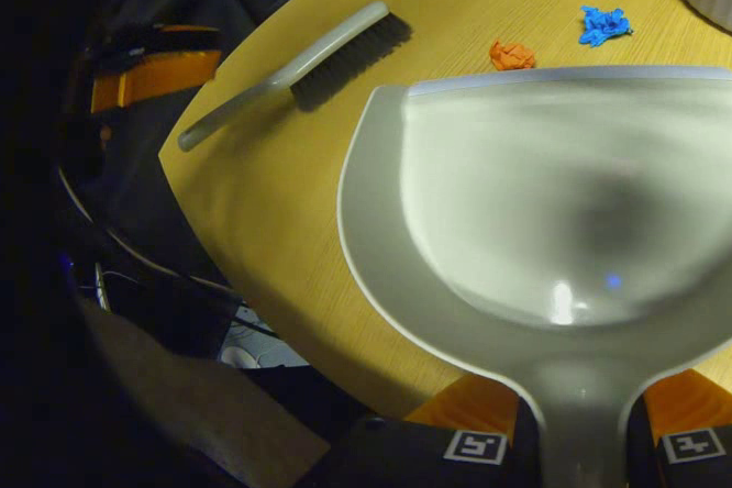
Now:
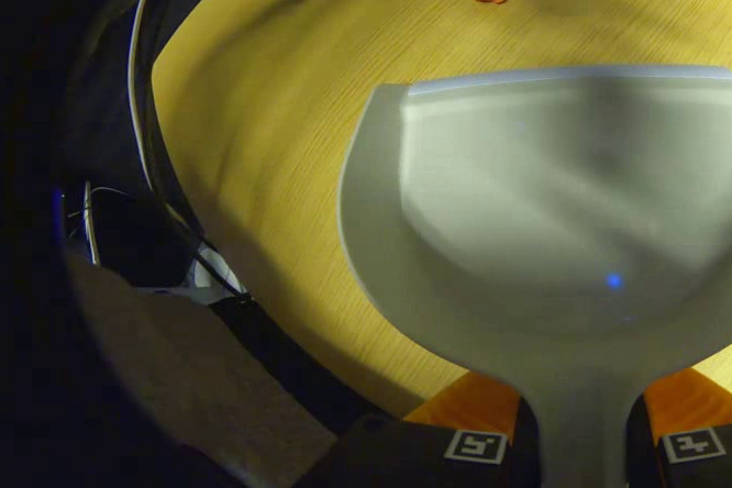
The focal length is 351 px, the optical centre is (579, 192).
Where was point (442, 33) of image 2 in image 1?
hidden
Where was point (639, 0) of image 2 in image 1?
[638, 56]
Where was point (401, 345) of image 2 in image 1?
hidden
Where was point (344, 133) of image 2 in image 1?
hidden
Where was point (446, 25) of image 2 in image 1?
hidden
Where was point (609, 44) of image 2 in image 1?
hidden
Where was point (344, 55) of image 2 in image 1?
hidden
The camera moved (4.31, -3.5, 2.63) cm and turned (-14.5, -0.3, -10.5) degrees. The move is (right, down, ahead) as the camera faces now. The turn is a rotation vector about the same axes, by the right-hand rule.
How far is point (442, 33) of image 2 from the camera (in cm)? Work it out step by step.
Match in image 1: hidden, so can't triangulate
Depth ≈ 22.8 cm
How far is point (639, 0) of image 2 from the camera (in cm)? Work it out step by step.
Match in image 1: (638, 56)
Lens distortion: too large to triangulate
Depth ≈ 23.2 cm
